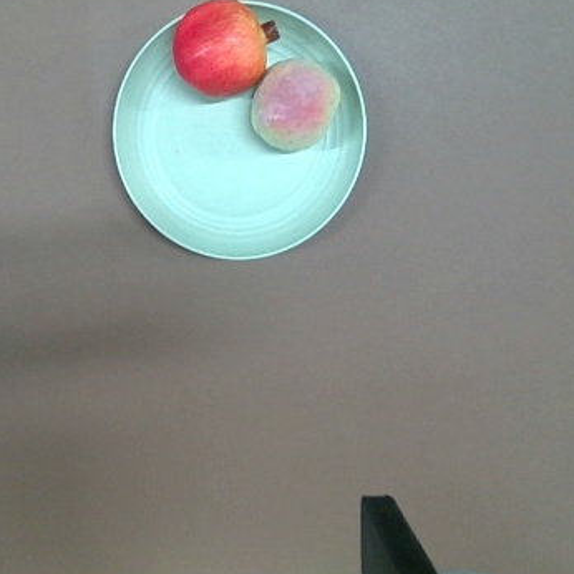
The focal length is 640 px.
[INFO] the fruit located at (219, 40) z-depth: 506 millimeters
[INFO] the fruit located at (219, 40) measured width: 77 millimeters
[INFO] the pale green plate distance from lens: 596 millimeters
